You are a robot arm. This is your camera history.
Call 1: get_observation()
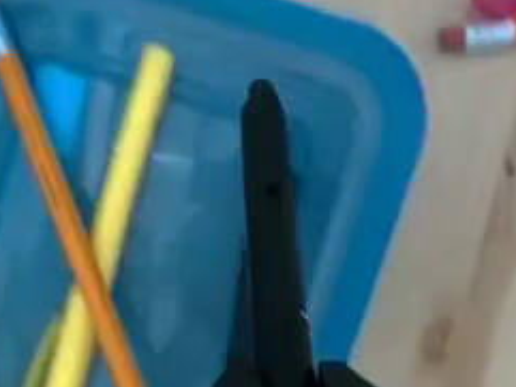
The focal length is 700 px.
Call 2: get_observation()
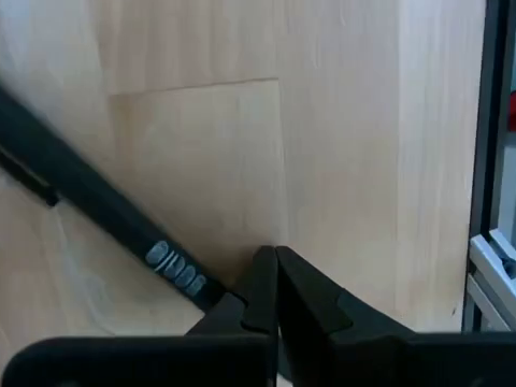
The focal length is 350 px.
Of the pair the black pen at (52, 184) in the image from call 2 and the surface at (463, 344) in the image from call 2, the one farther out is the black pen at (52, 184) in the image from call 2.
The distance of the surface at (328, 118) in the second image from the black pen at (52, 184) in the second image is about 3 inches.
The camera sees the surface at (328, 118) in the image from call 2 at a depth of 4 inches.
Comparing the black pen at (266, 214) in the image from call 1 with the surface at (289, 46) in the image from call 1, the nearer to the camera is the black pen at (266, 214) in the image from call 1.
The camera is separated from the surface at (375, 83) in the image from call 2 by 4 inches.
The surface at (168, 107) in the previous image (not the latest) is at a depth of 8 inches.
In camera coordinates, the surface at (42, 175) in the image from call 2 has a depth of 3 inches.
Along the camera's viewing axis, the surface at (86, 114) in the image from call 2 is 3 inches out.
